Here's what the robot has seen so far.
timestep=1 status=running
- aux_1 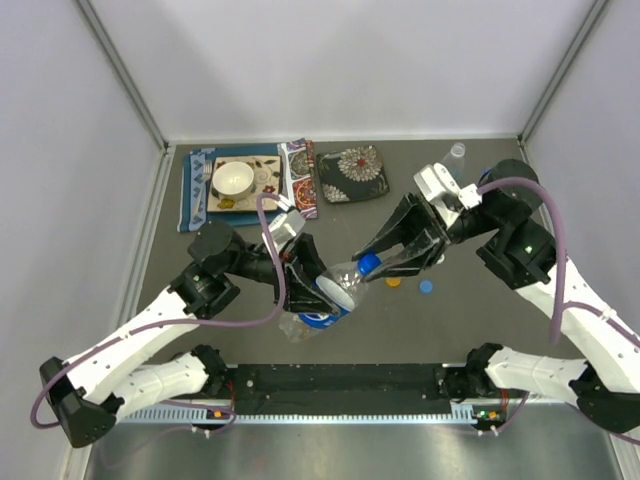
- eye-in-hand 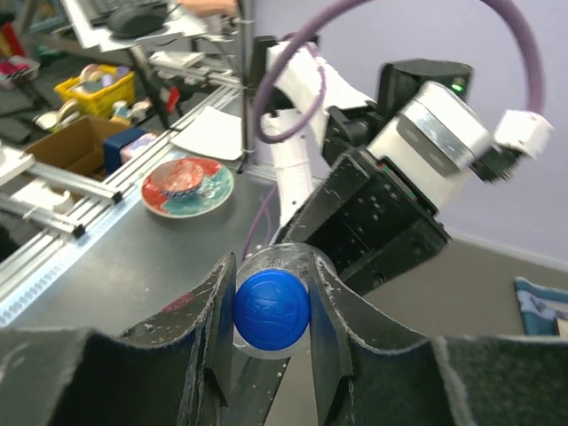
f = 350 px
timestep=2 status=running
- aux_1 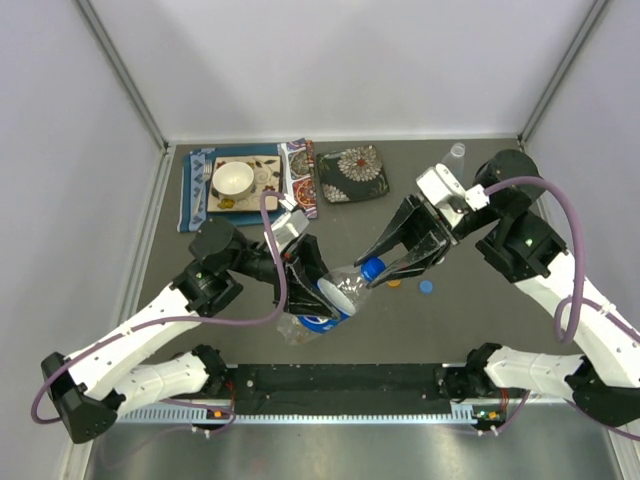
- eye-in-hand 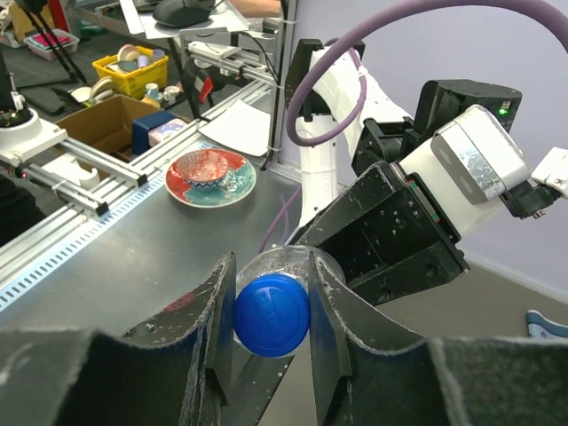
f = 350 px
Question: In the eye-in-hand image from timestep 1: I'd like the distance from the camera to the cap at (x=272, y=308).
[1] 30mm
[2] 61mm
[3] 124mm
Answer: 3

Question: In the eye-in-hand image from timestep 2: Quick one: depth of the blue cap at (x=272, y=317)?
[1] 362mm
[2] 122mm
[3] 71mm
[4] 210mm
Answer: 2

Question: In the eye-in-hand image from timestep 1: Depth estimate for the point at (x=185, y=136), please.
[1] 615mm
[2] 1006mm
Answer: 2

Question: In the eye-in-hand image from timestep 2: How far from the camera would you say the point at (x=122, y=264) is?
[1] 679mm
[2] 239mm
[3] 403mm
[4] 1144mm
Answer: 1

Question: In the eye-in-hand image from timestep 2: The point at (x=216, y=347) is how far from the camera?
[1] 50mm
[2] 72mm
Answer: 2

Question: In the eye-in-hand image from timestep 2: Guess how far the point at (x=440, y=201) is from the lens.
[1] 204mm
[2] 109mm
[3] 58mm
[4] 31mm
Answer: 1

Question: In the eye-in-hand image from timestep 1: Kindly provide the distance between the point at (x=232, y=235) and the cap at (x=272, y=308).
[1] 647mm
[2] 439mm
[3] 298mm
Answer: 1

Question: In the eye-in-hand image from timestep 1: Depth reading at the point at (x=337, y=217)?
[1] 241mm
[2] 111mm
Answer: 1

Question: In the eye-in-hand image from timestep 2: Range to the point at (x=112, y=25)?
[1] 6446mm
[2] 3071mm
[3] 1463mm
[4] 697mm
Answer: 2

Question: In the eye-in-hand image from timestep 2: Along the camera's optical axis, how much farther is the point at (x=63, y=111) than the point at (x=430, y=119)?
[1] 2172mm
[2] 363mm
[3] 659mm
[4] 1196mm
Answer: 1

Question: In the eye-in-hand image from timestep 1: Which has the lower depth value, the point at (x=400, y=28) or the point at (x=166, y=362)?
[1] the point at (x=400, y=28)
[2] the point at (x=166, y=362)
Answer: 2

